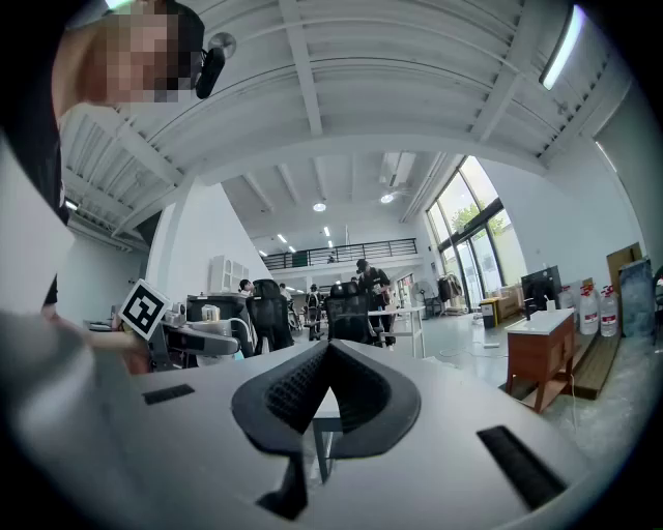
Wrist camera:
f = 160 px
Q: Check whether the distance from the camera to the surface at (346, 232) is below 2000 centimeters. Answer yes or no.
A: yes
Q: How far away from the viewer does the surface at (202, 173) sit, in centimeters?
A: about 136.3 centimeters
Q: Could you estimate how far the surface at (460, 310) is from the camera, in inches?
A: about 169.0 inches
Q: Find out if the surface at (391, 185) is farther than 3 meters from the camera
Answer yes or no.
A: yes
